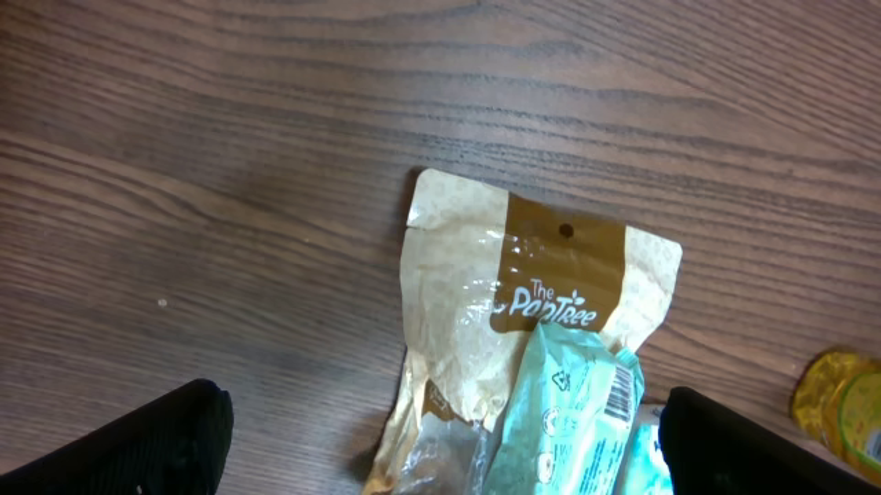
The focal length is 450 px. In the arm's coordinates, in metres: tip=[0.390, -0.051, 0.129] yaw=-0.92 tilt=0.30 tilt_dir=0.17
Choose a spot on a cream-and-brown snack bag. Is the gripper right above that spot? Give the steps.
Cream-and-brown snack bag: at (512, 261)
Where the gripper would land: (405, 279)
Gap right in the picture ≈ 0.047 m
Gap up in the picture ≈ 0.008 m
Picture right, in the arm's axes = (cos(yaw), sin(yaw)) = (cos(-0.92), sin(-0.92)) = (0.606, -0.796)
Picture up, in the arm's axes = (-sin(yaw), cos(yaw)) = (0.796, 0.606)
Move = gap right × picture right + gap up × picture up = 0.047 × (0.606, -0.796) + 0.008 × (0.796, 0.606) = (0.035, -0.033) m
New position = tip + move = (0.390, -0.051) + (0.035, -0.033) = (0.425, -0.084) m
Length of the move = √(0.035² + (-0.033)²) = 0.048 m
Lined up (within 0.02 m)? 0.048 ≥ 0.02, so no
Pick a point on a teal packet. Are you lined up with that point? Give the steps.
Teal packet: at (580, 387)
Where the gripper would land: (405, 279)
Gap right in the picture ≈ 0.077 m
Gap up in the picture ≈ -0.047 m
Picture right, in the arm's axes = (cos(yaw), sin(yaw)) = (cos(-0.92), sin(-0.92)) = (0.606, -0.796)
Picture up, in the arm's axes = (-sin(yaw), cos(yaw)) = (0.796, 0.606)
Move = gap right × picture right + gap up × picture up = 0.077 × (0.606, -0.796) + (-0.047) × (0.796, 0.606) = (0.009, -0.090) m
New position = tip + move = (0.390, -0.051) + (0.009, -0.090) = (0.399, -0.141) m
Length of the move = √(0.009² + (-0.090)²) = 0.090 m
Lined up (within 0.02 m)? 0.090 ≥ 0.02, so no
